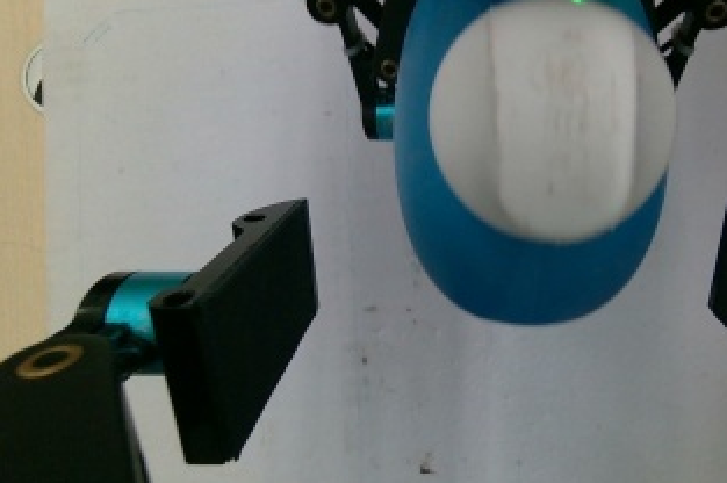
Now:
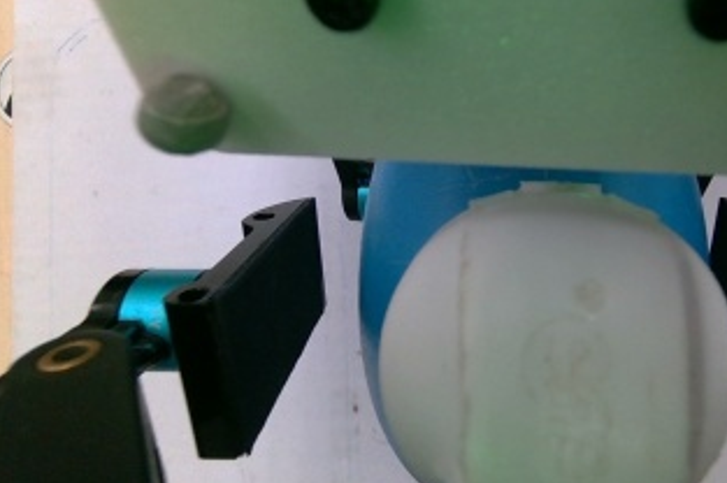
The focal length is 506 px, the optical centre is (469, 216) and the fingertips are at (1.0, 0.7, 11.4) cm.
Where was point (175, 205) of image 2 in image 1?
[195, 179]
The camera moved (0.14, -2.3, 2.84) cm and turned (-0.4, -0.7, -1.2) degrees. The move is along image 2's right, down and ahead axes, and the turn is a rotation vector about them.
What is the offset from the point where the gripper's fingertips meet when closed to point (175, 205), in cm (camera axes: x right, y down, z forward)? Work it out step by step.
Same point in image 1: (195, 179)
Lens distortion: small
Corrected for the turn = (195, 179) rotated by (0.4, 0.7, 1.2) degrees = (204, 170)
Shift in y = 170 - 205 = -35 px
Pixels from centre = 170 - 216 = -46 px
Depth = (focal length * move down - pixels from centre * move ahead) / shift = (506 * (-2.3) - (-46) * 2.84) / (-35) = (-1163.8 - (-130.64)) / (-35) = -1033.16 / (-35) = 29.5 cm
Right of the camera = (x - centre x) * depth / focal length = (175 - 469) * 29.5 / 506 = -17.1 cm
Down from the camera = (y - centre y) * depth / focal length = (205 - 216) * 29.5 / 506 = -0.6 cm
Offset = (right, down, depth) - fingertips = (-17.1, -0.6, 29.5) - (1.0, 0.7, 11.4) = (-18.1, -1.3, 18.1) cm
Between the fingers? no
